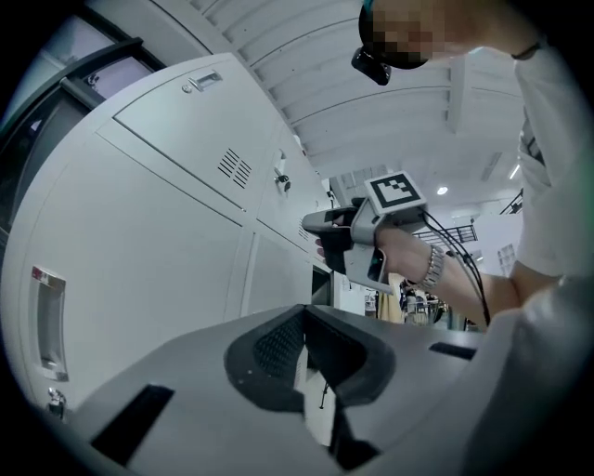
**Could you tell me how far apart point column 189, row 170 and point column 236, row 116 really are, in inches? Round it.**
approximately 8in

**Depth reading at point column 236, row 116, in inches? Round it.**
approximately 10in

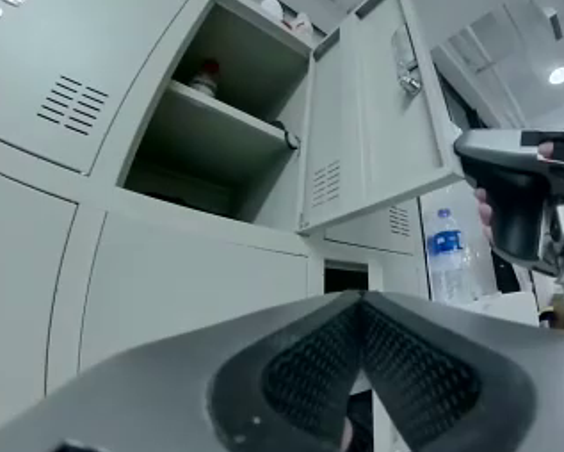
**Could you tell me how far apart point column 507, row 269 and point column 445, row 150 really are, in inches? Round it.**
approximately 60in

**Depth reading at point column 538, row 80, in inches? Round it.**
approximately 131in

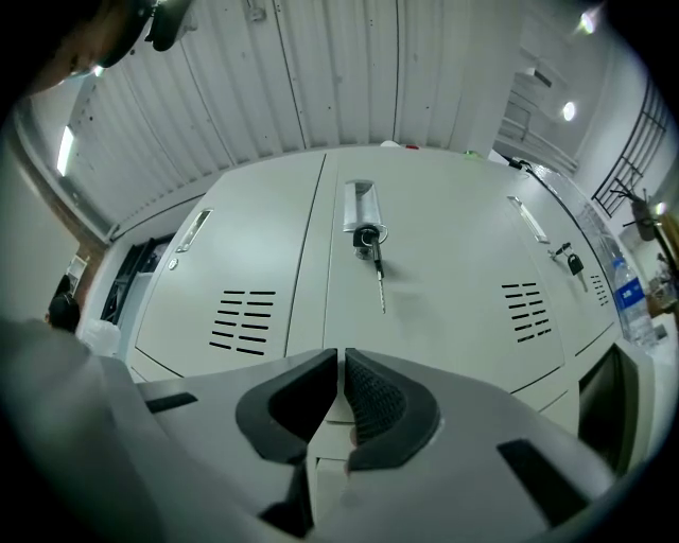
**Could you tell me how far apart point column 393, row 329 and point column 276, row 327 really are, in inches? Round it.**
approximately 4in

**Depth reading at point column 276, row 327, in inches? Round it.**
approximately 5in

